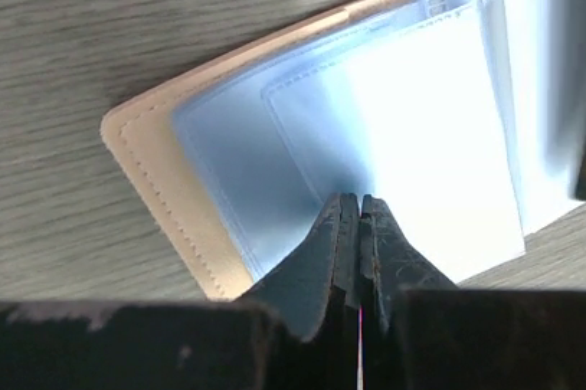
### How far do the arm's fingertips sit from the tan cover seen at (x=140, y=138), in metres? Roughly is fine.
0.06m in a straight line.

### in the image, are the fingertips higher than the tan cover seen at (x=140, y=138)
No.

